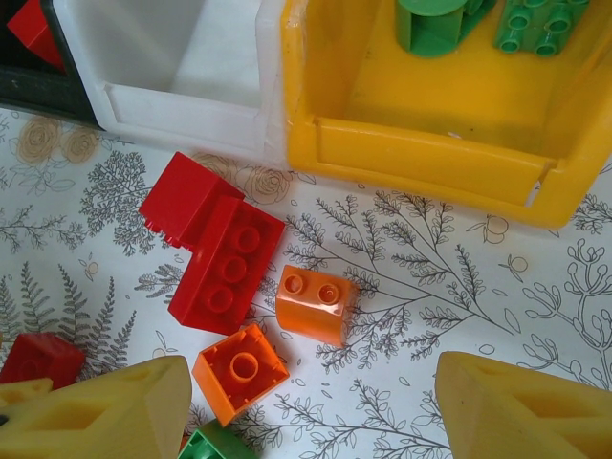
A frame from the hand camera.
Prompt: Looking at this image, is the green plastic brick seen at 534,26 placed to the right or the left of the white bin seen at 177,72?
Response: right

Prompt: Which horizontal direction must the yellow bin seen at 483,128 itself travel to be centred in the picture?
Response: left

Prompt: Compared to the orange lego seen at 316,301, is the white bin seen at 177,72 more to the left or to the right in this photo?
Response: left

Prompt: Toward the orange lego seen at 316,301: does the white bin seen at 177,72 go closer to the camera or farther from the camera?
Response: closer

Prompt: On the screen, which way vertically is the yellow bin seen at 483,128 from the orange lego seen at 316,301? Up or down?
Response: up

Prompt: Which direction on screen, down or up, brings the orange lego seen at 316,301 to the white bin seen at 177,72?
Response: up

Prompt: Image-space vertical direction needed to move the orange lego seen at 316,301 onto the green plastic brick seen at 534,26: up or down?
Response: up

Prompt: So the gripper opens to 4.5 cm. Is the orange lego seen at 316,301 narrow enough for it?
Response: yes

